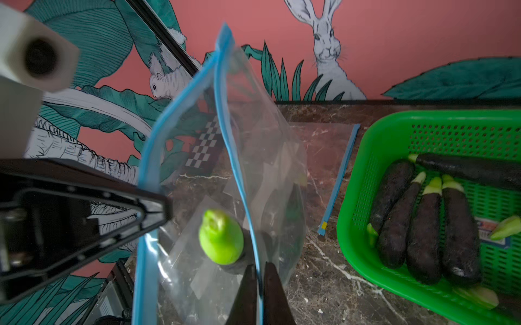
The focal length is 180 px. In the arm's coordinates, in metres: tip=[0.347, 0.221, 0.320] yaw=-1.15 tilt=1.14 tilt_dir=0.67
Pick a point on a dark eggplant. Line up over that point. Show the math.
Dark eggplant: at (391, 245)
Going straight down, the gripper lands at: (343, 294)
Offset right in the image ≈ 0.091 m
Offset up in the image ≈ 0.058 m
Image right, in the arm's axes = (cos(yaw), sin(yaw)) = (cos(-1.15), sin(-1.15)) = (0.408, -0.913)
Image up, in the arm's axes = (-sin(yaw), cos(yaw)) = (0.913, 0.408)
Move = offset right × image right + offset up × image up = 0.091 × (0.408, -0.913) + 0.058 × (0.913, 0.408) = (0.090, -0.059) m
New position = tip + move = (0.347, 0.221) + (0.090, -0.059) = (0.437, 0.162) m
Distance to move = √(0.090² + (-0.059)²) = 0.108 m
Lined up to begin with (within 0.02 m)? 0.108 ≥ 0.02, so no
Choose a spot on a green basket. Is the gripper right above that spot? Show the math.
Green basket: at (471, 138)
Going straight down, the gripper lands at: (343, 294)
Offset right in the image ≈ 0.239 m
Offset up in the image ≈ 0.184 m
Image right, in the arm's axes = (cos(yaw), sin(yaw)) = (cos(-1.15), sin(-1.15)) = (0.408, -0.913)
Image up, in the arm's axes = (-sin(yaw), cos(yaw)) = (0.913, 0.408)
Move = offset right × image right + offset up × image up = 0.239 × (0.408, -0.913) + 0.184 × (0.913, 0.408) = (0.266, -0.143) m
New position = tip + move = (0.347, 0.221) + (0.266, -0.143) = (0.613, 0.078) m
Distance to move = √(0.266² + (-0.143)²) = 0.302 m
Lined up (within 0.02 m)? 0.302 ≥ 0.02, so no
